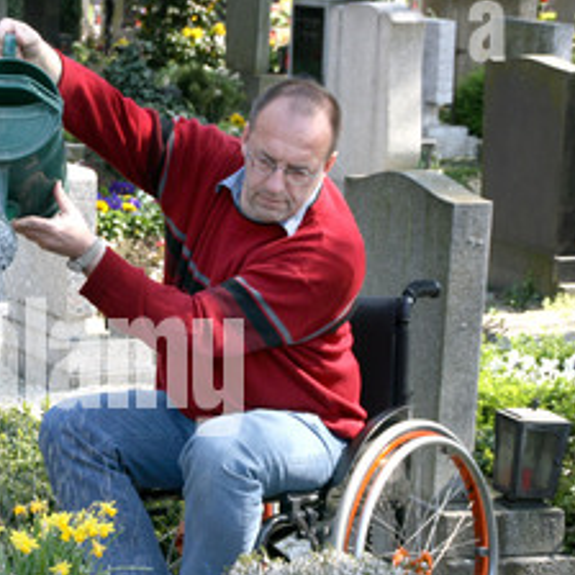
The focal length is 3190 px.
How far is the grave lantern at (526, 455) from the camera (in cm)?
996.1
